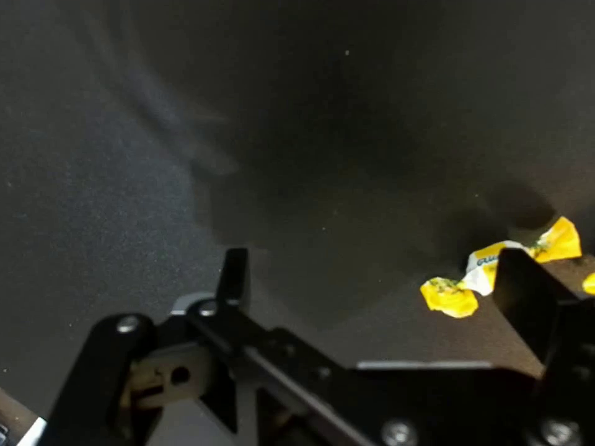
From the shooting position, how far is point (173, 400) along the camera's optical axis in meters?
0.116

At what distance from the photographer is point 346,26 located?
0.159 m

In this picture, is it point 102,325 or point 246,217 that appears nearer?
point 102,325

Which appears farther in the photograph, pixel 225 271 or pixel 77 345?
pixel 77 345

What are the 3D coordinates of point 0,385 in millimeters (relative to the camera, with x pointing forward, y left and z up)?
(240, 158, -87)

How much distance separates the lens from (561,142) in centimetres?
17.1

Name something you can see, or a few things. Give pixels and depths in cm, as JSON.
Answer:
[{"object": "round black counter", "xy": [77, 155], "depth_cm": 18.5}, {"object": "yellow-and-white twist wrapper", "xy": [487, 263], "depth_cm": 17.9}]

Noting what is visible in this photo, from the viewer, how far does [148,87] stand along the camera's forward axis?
0.564 feet

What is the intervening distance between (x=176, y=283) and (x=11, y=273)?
0.078 meters

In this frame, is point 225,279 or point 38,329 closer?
point 225,279

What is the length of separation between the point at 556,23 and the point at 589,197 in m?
0.067

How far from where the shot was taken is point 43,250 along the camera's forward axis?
0.671 ft

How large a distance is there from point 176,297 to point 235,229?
46 millimetres

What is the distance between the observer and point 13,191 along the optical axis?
19.4cm

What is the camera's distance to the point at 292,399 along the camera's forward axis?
0.082 m

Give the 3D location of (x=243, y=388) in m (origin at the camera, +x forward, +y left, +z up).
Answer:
(0.096, 0.011, -0.035)

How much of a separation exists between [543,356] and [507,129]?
8.3cm

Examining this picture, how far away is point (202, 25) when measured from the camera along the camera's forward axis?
16.2 centimetres
